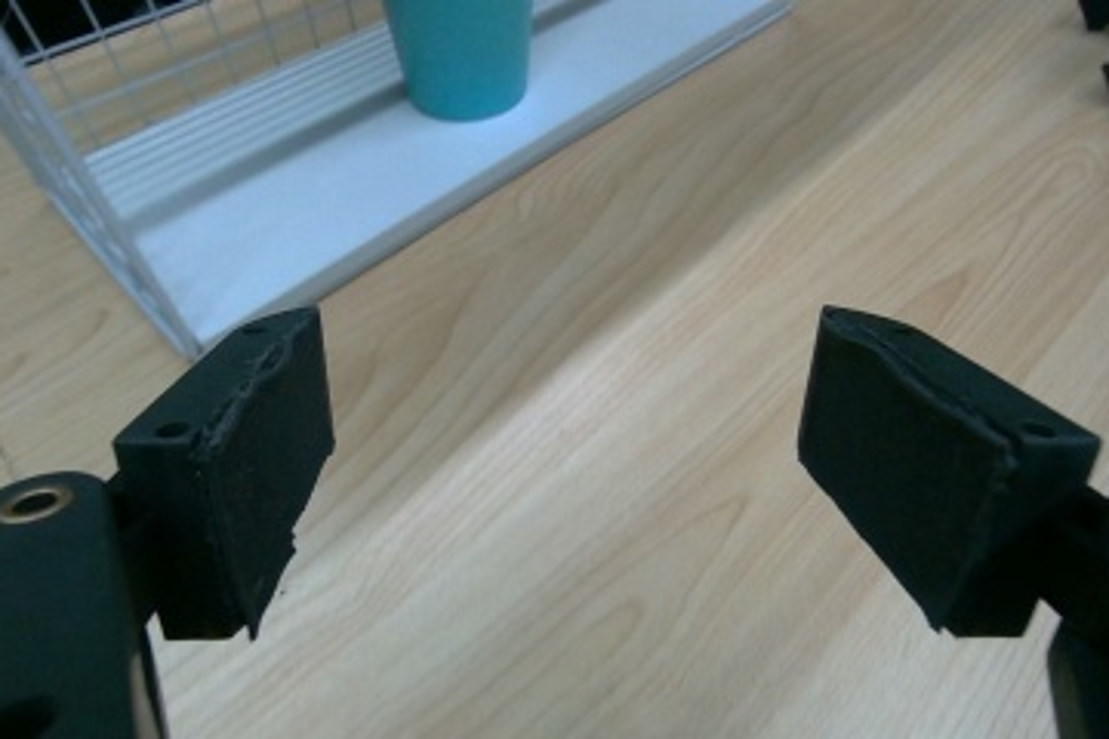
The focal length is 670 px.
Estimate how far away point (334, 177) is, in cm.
30.2
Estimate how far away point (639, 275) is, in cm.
26.8
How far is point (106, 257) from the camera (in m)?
0.275
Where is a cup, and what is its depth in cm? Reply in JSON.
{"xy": [460, 53], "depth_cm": 29.5}
